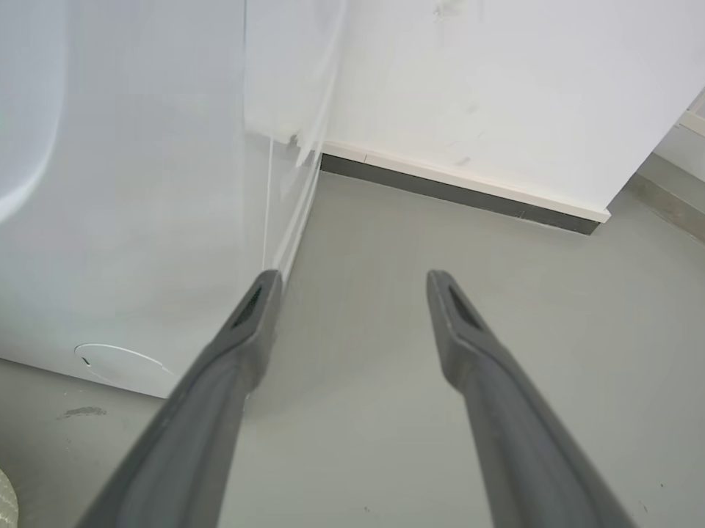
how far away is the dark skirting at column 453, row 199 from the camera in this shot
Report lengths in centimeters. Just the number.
86.9
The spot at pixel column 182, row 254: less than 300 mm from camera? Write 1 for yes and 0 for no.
1
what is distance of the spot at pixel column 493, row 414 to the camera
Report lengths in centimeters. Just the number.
7.0
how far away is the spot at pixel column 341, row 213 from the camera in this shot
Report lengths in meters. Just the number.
0.770
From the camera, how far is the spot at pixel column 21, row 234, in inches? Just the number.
9.1
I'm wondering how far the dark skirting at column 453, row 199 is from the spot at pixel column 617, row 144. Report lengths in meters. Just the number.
0.349
